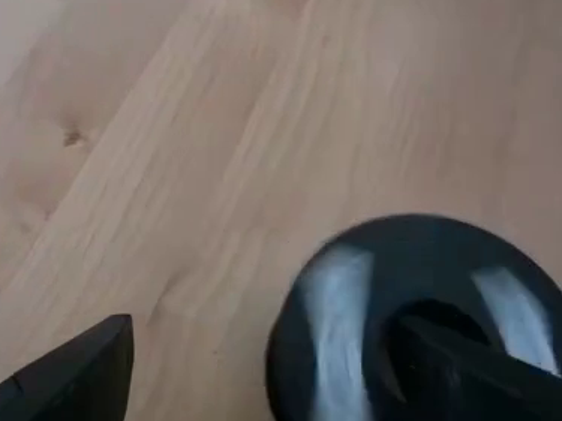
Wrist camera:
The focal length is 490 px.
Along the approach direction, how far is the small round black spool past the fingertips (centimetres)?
1.0cm
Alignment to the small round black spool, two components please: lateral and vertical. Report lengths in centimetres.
3.8cm right, then 1.8cm up
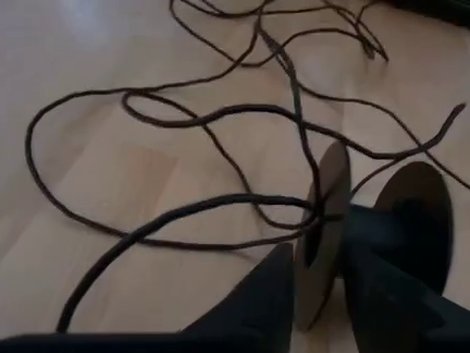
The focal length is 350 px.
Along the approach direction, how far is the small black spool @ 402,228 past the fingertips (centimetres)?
1.6cm
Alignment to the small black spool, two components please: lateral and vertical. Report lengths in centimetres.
3.0cm right, then 0.4cm up
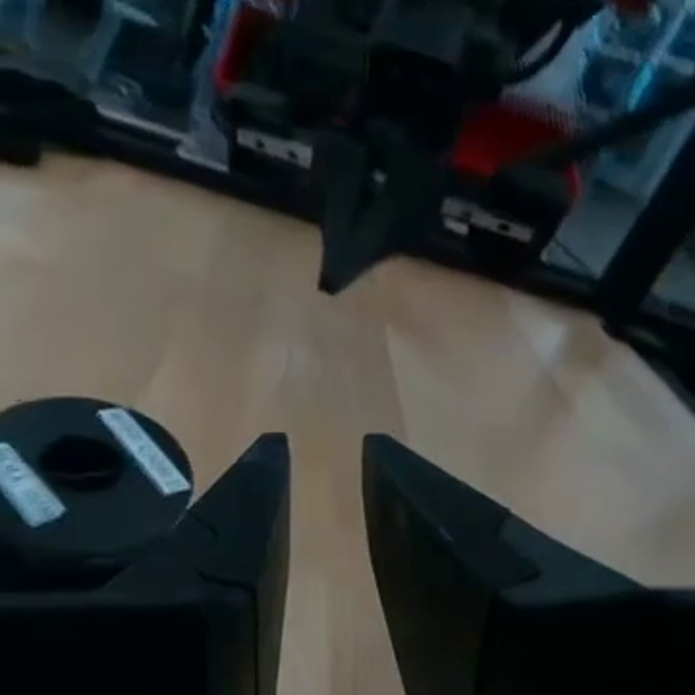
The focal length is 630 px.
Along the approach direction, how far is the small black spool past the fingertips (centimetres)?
3.4cm
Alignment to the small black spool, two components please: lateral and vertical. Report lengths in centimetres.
6.7cm left, then 4.6cm down
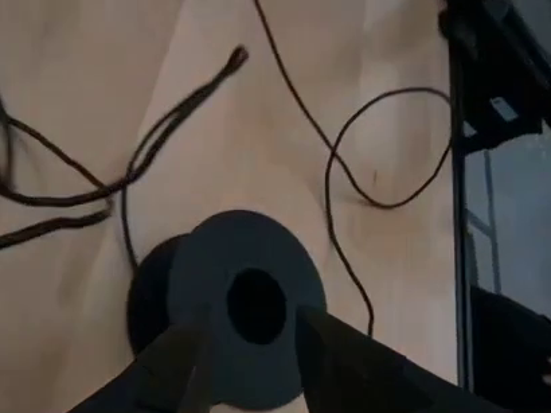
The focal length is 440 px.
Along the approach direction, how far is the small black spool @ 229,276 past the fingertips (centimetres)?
3.5cm
